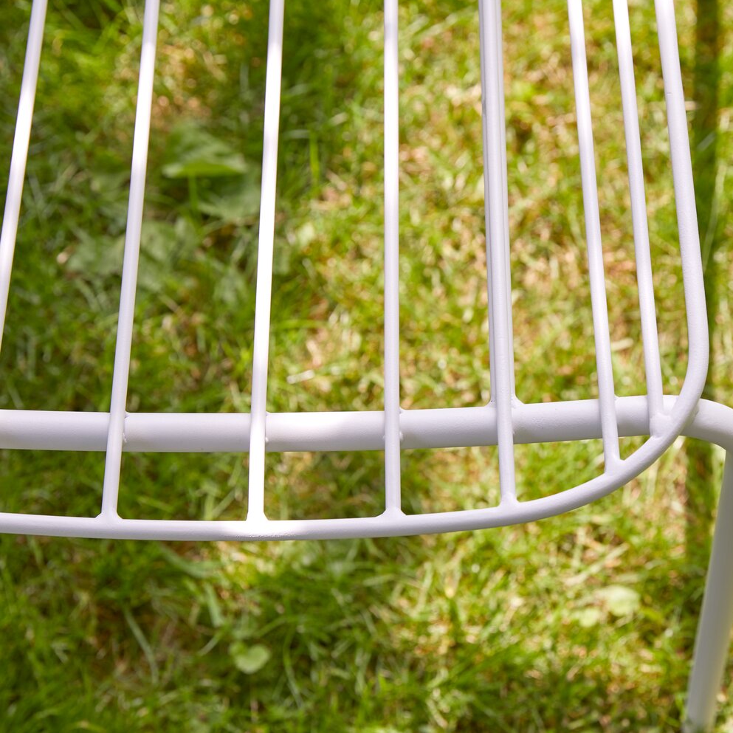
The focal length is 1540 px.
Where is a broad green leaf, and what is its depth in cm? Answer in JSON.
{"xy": [200, 156], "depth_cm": 122.8}
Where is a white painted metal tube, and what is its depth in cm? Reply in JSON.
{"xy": [723, 556], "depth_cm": 84.0}
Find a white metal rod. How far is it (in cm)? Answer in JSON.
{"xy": [484, 201], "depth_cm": 78.0}
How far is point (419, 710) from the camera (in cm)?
107.5
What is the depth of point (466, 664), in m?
1.08
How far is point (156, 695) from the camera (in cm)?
108.1
